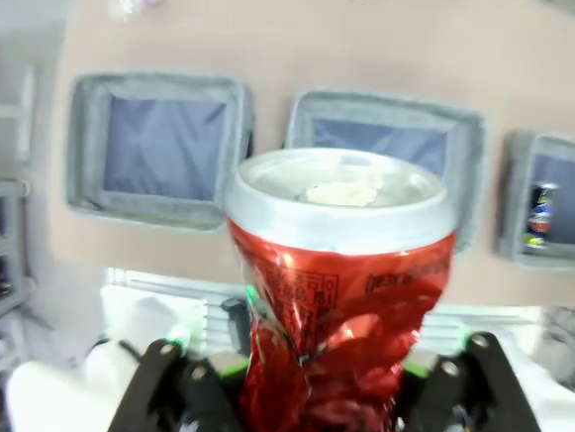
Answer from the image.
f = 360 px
Tell me whether pixel <384, 377> is closer to the camera than pixel <28, 296>.
=> yes
Is the crushed red can located at <337, 279> nearer the camera than pixel <143, 201> is?
=> yes
Estimate how far from the lens pixel <369, 112> is. Round it.
=> 52 centimeters
So how far away from us is pixel <46, 50> in this picture? Round it.
=> 138 centimeters
Which is the closer of the two, pixel <36, 120> or pixel <228, 121>?
=> pixel <228, 121>
